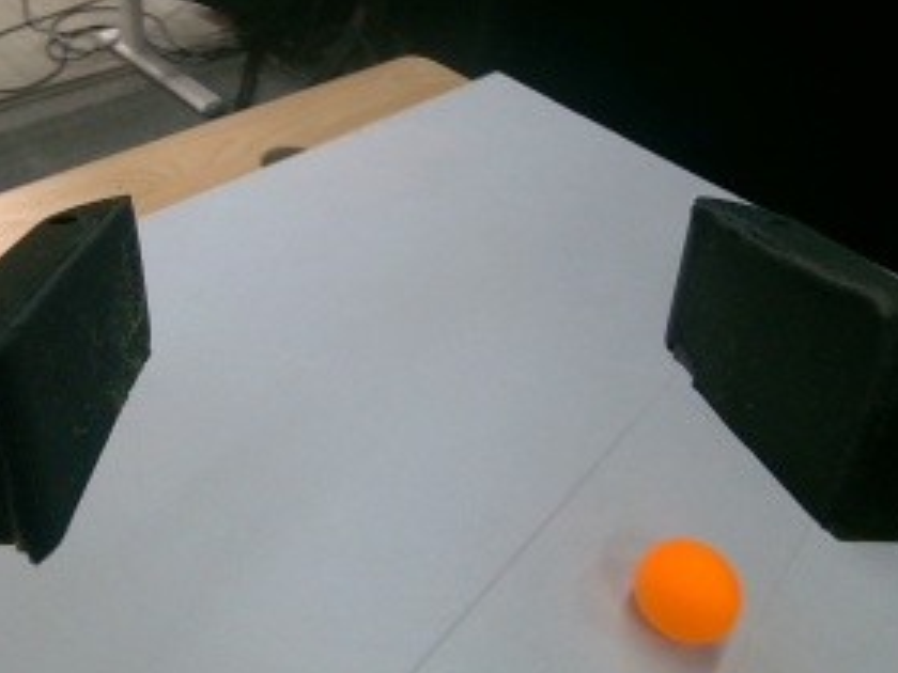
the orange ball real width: 40 millimeters.
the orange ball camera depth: 272 millimeters.
